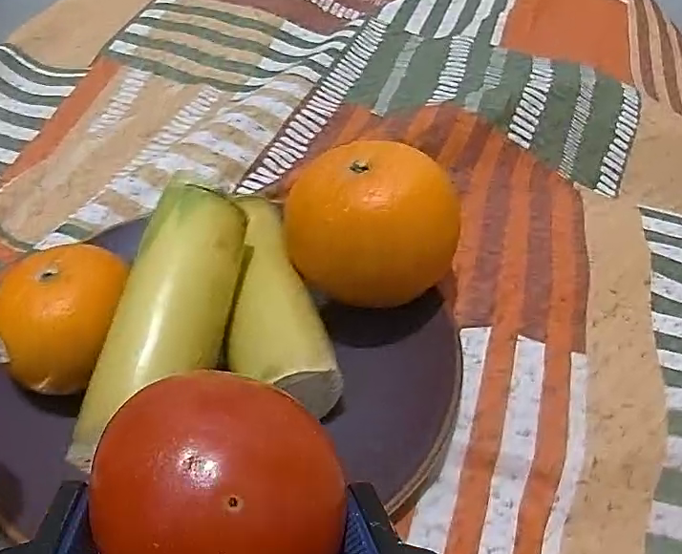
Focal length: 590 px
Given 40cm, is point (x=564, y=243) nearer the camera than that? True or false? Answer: true
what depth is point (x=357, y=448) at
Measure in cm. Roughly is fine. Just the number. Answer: 19
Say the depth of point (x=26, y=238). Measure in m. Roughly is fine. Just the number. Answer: 0.30
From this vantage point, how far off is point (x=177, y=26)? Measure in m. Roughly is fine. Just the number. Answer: 0.45
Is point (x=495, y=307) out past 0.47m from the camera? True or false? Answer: false
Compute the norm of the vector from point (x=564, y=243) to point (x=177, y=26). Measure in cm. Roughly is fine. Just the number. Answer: 35
